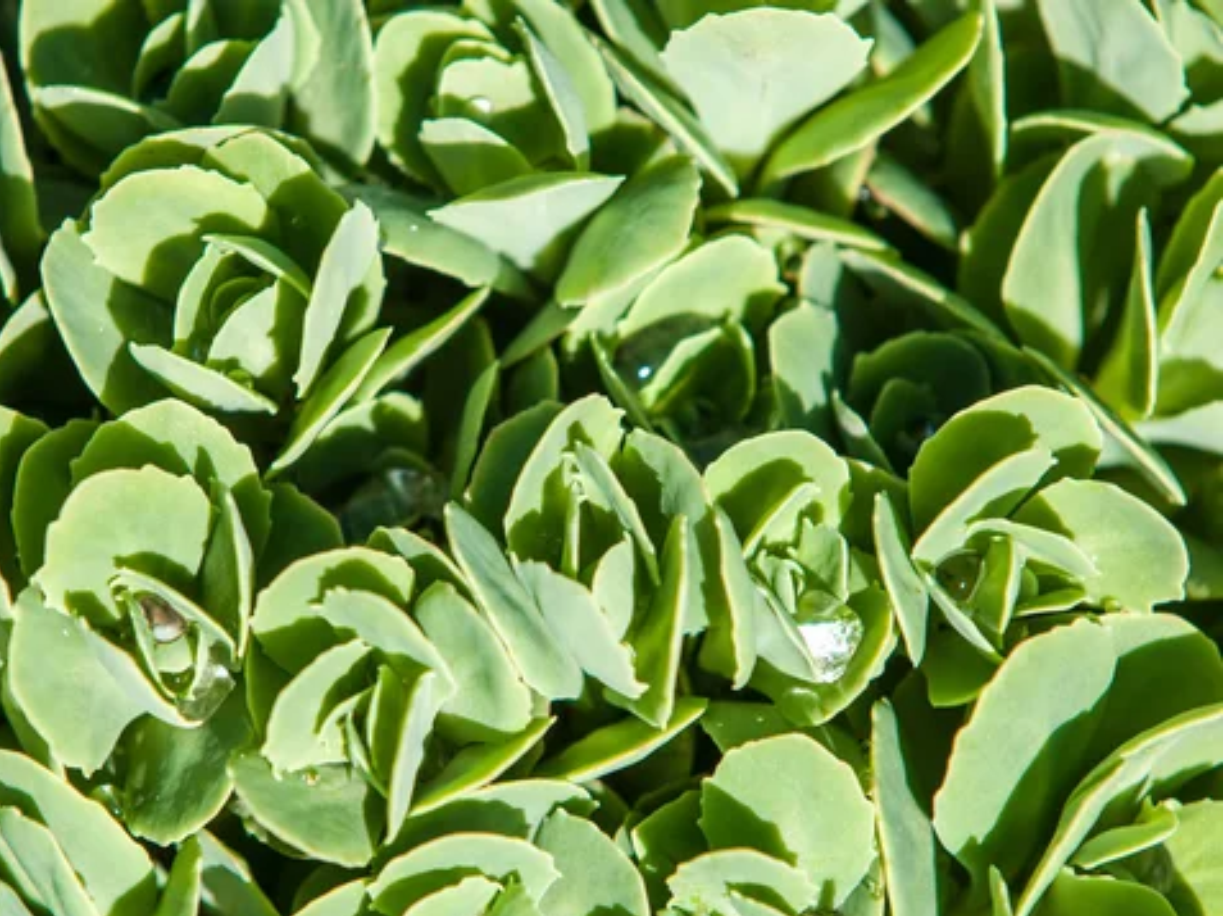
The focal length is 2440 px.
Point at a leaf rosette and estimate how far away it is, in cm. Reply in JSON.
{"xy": [144, 606], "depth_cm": 35.6}
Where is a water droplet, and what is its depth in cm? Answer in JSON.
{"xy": [829, 635], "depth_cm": 35.2}
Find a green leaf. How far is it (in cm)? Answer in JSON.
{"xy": [903, 835], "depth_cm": 34.6}
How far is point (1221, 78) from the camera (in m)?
0.39
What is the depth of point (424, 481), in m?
0.38
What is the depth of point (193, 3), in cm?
38.4
